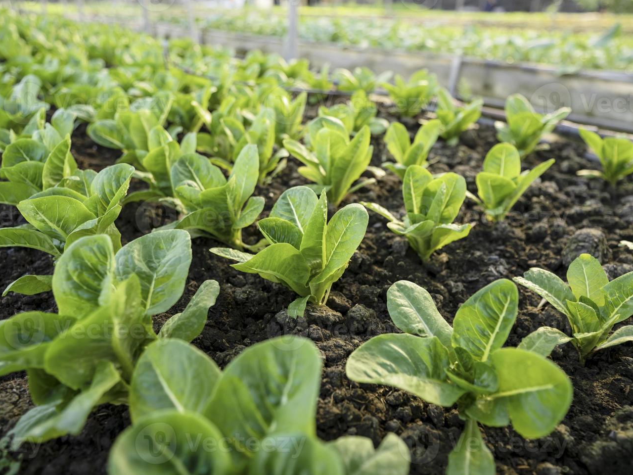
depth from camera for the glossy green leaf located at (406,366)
Around 48.0 cm.

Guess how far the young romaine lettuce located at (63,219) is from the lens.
Around 56.4 cm.

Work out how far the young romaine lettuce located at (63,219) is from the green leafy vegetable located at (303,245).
Around 23.0 cm.

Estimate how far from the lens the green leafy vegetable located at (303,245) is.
Around 56.0 cm.

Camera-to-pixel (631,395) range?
Around 54.9 cm.

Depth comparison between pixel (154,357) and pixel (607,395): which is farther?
Pixel (607,395).

